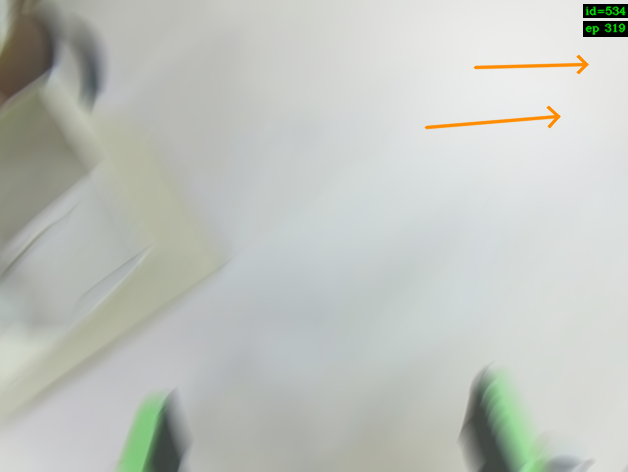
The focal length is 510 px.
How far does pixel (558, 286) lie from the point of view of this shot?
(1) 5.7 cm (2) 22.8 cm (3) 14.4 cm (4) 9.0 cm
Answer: (2) 22.8 cm
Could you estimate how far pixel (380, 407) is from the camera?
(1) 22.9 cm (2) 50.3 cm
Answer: (1) 22.9 cm
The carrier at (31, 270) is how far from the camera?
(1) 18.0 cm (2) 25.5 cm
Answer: (2) 25.5 cm
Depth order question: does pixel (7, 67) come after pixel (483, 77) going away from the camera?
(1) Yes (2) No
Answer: (2) No
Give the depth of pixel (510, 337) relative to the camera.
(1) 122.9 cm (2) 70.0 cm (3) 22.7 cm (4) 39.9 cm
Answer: (3) 22.7 cm
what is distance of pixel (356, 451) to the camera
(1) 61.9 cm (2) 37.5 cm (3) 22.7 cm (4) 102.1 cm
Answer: (3) 22.7 cm
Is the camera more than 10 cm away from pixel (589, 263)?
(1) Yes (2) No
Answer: (1) Yes
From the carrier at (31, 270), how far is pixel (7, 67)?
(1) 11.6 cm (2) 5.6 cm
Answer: (1) 11.6 cm
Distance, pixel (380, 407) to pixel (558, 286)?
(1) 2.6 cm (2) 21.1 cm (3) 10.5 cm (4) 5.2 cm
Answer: (3) 10.5 cm
